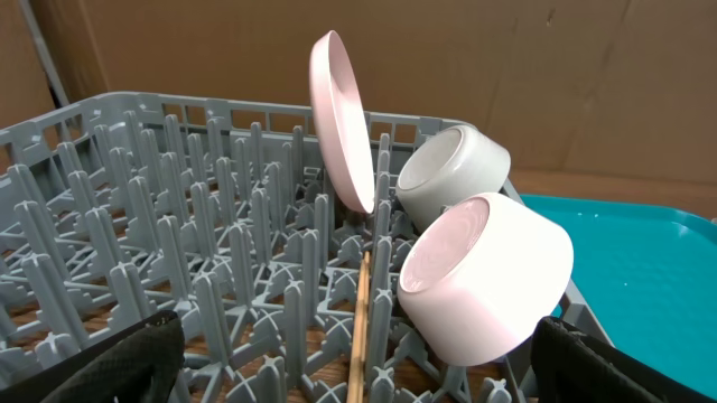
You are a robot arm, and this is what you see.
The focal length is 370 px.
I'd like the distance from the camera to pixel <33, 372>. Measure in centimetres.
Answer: roughly 22.5 cm
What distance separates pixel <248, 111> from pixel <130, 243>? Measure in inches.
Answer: roughly 9.3 in
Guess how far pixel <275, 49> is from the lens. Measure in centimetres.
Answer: roughly 53.9 cm
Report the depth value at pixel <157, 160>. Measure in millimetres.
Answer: roughly 420 mm
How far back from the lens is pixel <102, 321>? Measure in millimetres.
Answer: roughly 272 mm
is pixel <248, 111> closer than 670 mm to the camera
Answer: yes
